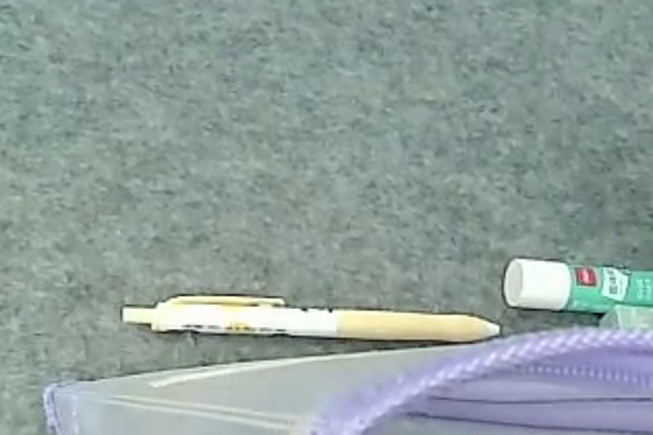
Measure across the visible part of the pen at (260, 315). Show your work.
True size ≈ 14.5 cm
Edges: (123, 310), (498, 326)
Apparent size = √((498 - 123)² + (326 - 310)²) = 375 px
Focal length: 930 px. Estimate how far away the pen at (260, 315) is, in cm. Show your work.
Distance from the camera = focal length · true size / apparent size = 930 · 14.5 / 375 = 36.0 cm
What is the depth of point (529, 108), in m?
0.45
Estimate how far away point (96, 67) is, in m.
0.39
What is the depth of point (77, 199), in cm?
35.6
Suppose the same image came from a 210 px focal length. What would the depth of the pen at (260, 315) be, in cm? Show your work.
Distance from the camera = focal length · true size / apparent size = 210 · 14.5 / 375 = 8.1 cm
